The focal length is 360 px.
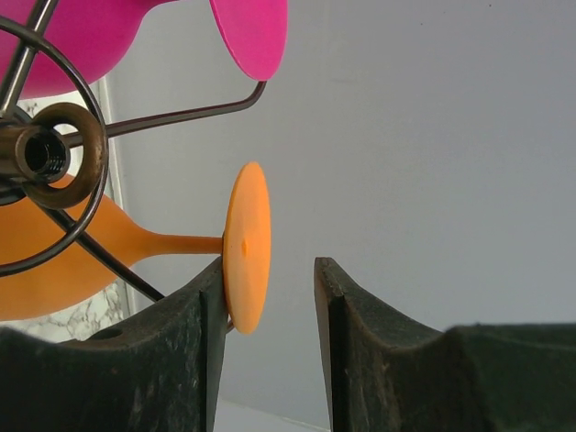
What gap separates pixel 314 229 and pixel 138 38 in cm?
34.5

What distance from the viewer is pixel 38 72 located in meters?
0.165

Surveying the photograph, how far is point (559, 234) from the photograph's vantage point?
1.284ft

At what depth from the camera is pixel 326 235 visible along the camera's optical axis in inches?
18.96

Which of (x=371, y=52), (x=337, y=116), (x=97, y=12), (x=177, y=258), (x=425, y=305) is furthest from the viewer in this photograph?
(x=177, y=258)

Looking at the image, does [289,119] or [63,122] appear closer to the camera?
[63,122]

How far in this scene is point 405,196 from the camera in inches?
17.11

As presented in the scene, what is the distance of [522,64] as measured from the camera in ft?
1.178

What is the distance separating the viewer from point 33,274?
0.551 feet

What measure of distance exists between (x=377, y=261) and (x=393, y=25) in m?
0.278

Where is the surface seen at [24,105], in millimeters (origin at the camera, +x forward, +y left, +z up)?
(394, 289, 121)

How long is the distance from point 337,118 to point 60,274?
13.44 inches

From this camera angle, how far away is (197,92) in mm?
474

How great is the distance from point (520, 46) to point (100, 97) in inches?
20.25

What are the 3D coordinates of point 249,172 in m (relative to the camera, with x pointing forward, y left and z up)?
(0.158, 0.017, 0.019)

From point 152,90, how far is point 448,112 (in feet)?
1.241

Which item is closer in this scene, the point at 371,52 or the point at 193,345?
the point at 193,345

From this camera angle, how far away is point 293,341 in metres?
0.552

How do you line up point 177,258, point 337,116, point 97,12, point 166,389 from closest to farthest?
point 166,389 → point 97,12 → point 337,116 → point 177,258

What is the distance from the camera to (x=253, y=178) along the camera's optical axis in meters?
0.164

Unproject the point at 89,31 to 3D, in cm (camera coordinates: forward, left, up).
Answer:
(15.4, 8.5, 7.9)

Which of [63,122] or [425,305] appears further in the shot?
[425,305]

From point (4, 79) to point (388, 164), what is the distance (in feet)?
1.297
